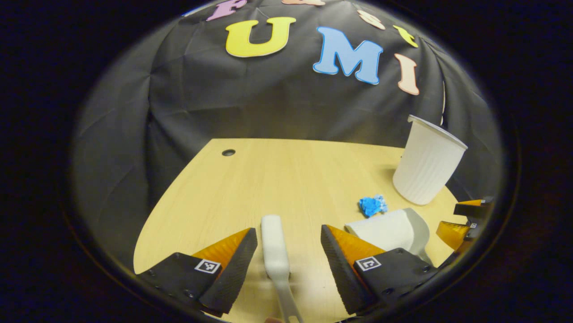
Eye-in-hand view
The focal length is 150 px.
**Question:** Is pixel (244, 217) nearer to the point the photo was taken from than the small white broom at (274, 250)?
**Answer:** No.

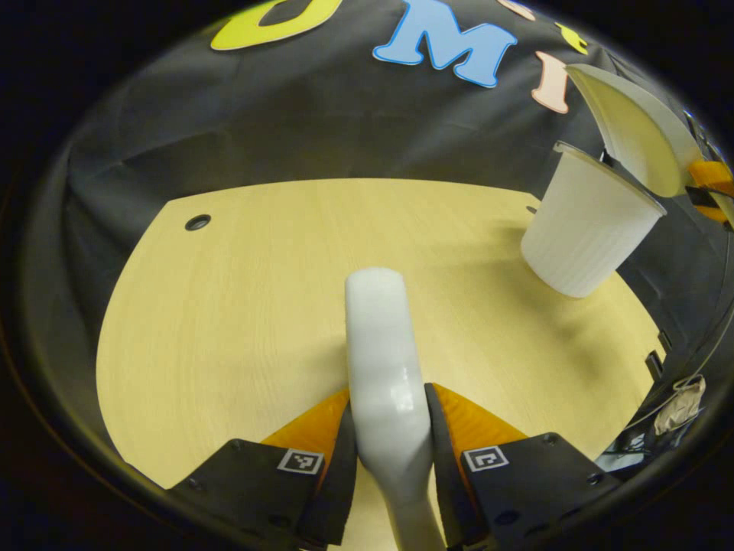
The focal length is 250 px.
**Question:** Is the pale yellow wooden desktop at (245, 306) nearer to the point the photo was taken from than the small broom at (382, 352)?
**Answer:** No.

